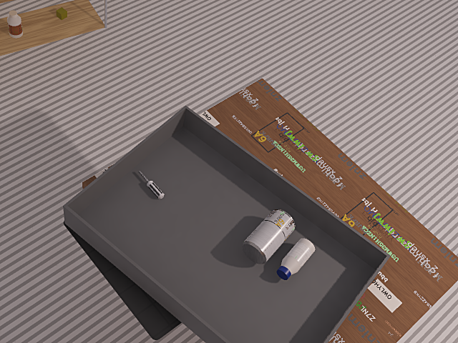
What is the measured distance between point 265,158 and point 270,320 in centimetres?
42.9

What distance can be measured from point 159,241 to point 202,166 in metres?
0.23

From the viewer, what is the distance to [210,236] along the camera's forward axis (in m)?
1.43

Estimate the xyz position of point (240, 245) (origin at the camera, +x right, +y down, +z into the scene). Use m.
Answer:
(0.025, 0.168, 1.425)

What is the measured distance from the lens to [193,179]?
150.6cm

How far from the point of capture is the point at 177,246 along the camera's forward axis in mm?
1398

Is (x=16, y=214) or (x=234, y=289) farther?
(x=16, y=214)

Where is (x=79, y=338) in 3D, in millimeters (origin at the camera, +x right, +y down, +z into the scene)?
(-447, 501, 1883)

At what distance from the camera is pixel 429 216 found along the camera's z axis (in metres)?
2.35

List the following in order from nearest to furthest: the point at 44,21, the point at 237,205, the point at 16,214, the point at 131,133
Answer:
the point at 237,205 < the point at 16,214 < the point at 131,133 < the point at 44,21

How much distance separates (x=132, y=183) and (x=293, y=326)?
491mm

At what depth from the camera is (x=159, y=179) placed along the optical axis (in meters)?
1.49

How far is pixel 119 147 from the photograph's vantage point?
2.30 metres

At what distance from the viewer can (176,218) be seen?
1.44 metres

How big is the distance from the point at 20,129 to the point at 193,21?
3.007 ft

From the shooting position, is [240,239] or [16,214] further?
[16,214]

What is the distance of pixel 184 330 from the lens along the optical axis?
1950 mm
